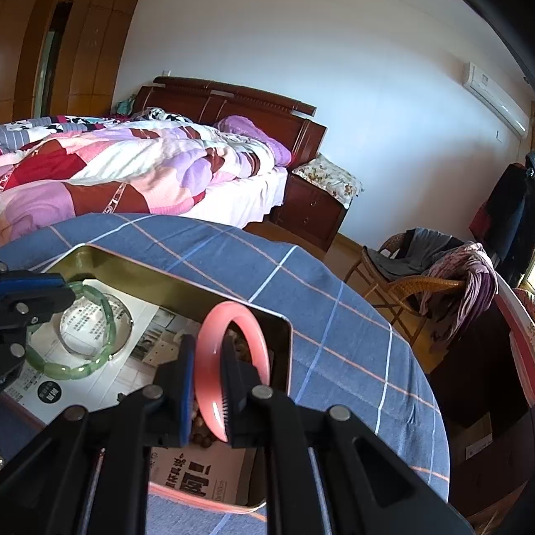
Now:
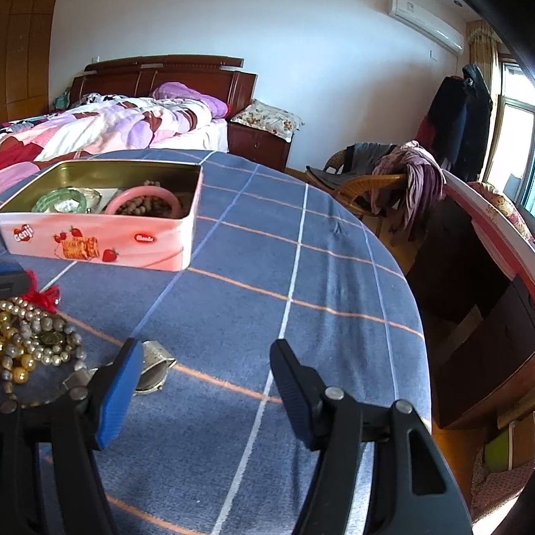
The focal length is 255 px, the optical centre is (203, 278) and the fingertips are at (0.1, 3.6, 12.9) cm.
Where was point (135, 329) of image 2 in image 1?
out of view
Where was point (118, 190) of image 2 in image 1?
[160, 313]
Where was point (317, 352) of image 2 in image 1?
out of view
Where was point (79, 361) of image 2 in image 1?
out of view
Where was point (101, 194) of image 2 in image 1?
[132, 315]
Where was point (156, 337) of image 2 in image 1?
out of view
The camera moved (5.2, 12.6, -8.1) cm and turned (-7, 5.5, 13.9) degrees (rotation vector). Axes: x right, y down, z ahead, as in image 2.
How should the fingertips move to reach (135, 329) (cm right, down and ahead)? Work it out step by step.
Same point in image 1: out of view, so can't triangulate
Depth by eye: about 16.2 cm
Right of the camera: about -4.5 cm
Down from the camera: about 3.3 cm
Offset = (right, down, depth) - fingertips = (-4.5, 3.3, 16.2) - (0.1, 3.6, 12.9) = (-4.6, -0.3, 3.3) cm
Between the fingers? no
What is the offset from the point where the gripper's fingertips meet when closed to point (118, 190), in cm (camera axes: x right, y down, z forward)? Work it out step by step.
Same point in image 1: (160, 313)
Lens distortion: too large to triangulate
Depth by eye: about 31.0 cm
Right of the camera: about -11.2 cm
Down from the camera: about -11.6 cm
Offset = (right, down, depth) - fingertips = (-11.2, -11.6, 31.0) - (0.1, 3.6, 12.9) = (-11.3, -15.2, 18.1) cm
Between the fingers? no
